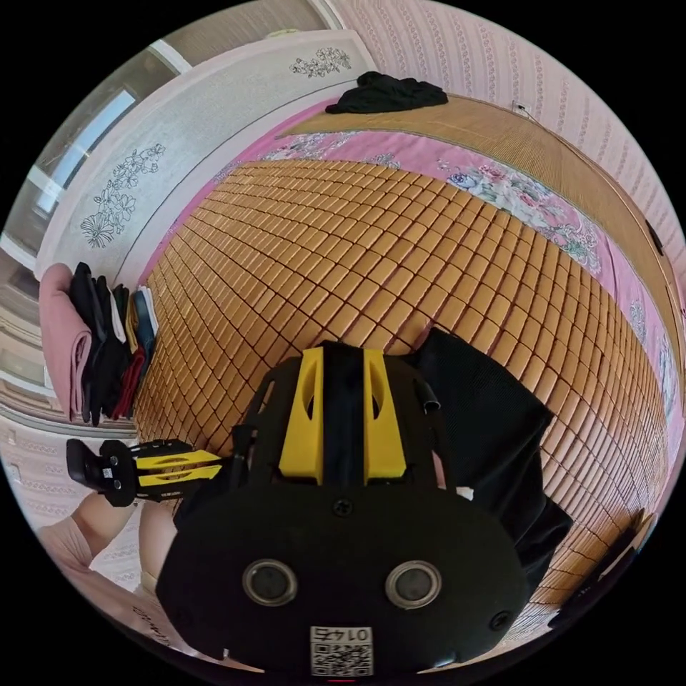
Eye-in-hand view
how about point (228,336), is it farther than 0.19 m from the camera
(Y/N) Answer: Y
Camera distance of point (507,349)? Reply in plain English. Answer: Close to 0.163 m.
What is the true 3D distance from point (234,276) to point (228,336)? Reply in plain English. Answer: ~0.103 m
depth of point (234,276)
Reply in plain English. Answer: It's roughly 0.278 m from the lens.
What distance separates point (479,396) from the camera? Reply in plain English. Answer: About 0.158 m.
closer to camera: point (329,181) or point (441,301)? Reply in plain English. Answer: Closer: point (441,301)
